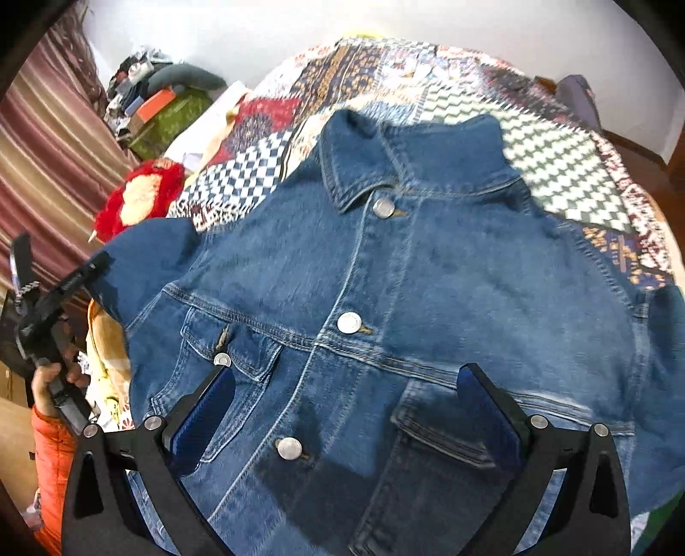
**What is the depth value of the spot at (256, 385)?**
Around 197mm

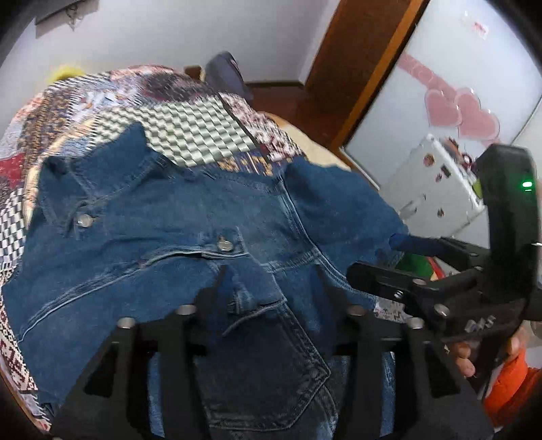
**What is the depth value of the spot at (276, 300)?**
Around 200mm

